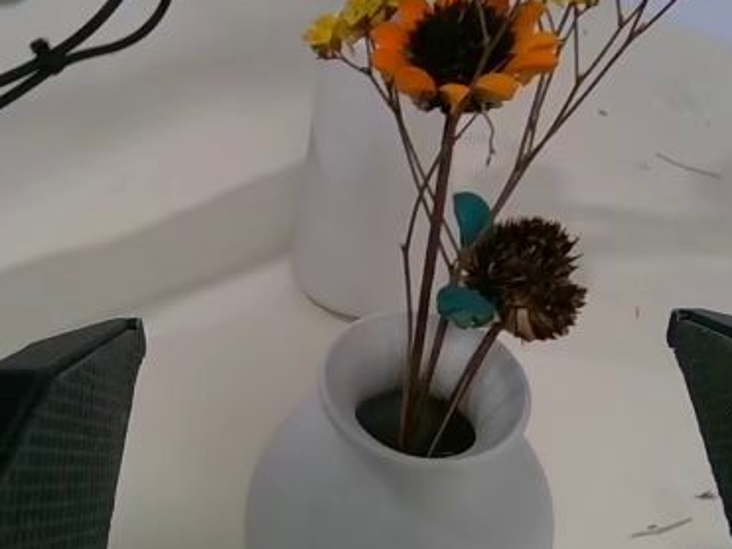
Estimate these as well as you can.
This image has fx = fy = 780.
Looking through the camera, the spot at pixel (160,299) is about 0.39 meters away.
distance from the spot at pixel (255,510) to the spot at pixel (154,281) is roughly 0.22 meters
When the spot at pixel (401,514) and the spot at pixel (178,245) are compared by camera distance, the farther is the spot at pixel (178,245).
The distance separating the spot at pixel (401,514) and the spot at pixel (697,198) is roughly 0.41 meters.
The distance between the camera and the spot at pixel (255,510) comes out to 0.20 meters.
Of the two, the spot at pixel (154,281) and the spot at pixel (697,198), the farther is the spot at pixel (697,198).
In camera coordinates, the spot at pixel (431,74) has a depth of 0.16 meters.
